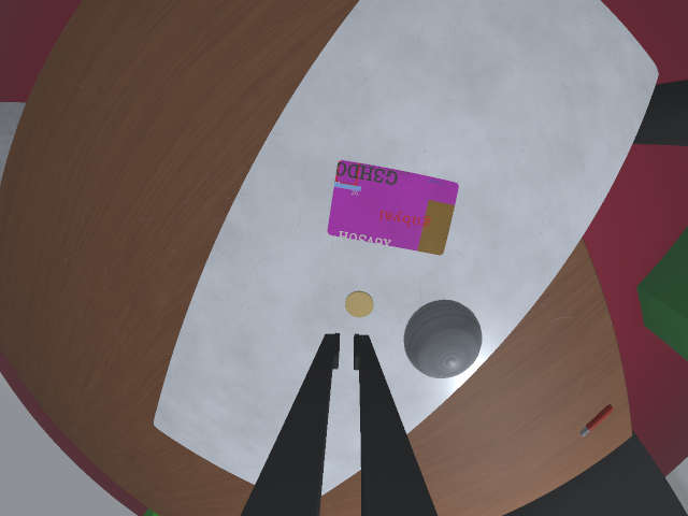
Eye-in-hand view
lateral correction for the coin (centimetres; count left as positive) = -0.8
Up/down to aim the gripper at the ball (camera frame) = down
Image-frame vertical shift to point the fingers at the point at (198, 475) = down
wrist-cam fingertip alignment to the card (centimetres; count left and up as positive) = (-3.0, +4.7)
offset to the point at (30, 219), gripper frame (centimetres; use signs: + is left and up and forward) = (+42.4, +4.9, +12.8)
